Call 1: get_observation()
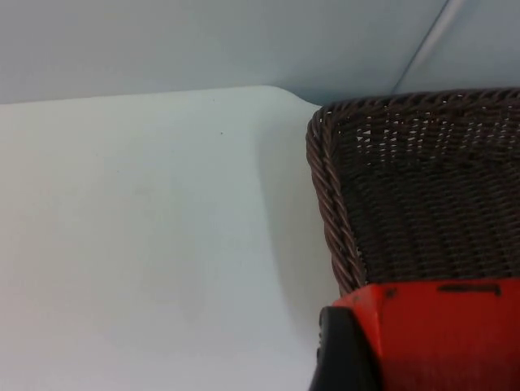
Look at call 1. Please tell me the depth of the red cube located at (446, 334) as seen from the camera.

~9.1 centimeters.

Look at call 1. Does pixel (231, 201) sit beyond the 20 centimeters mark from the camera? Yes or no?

Yes.

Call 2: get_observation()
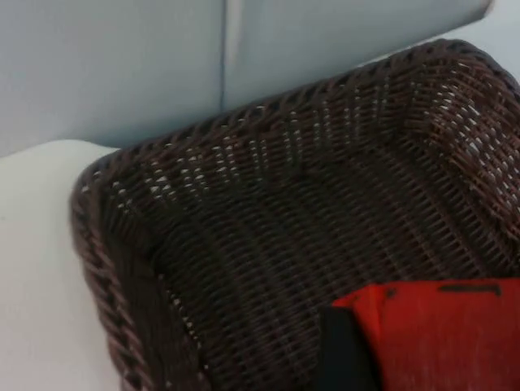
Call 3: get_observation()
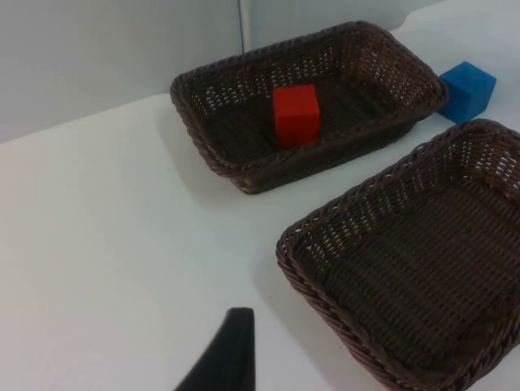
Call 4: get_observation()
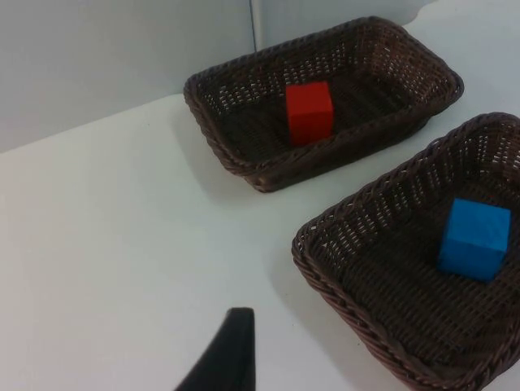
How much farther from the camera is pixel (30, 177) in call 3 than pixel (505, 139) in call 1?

20.4 centimeters.

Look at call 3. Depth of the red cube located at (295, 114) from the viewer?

~55.8 centimeters.

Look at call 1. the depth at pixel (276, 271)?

~36.9 centimeters.

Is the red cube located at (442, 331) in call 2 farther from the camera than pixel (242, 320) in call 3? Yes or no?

No.

